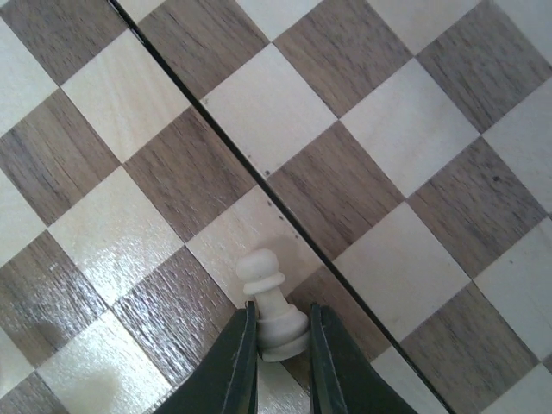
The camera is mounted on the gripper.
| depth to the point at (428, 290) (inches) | 3.9 |
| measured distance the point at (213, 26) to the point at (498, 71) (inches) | 3.4 |
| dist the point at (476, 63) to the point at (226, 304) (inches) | 4.1 |
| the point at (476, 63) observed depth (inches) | 3.9 |
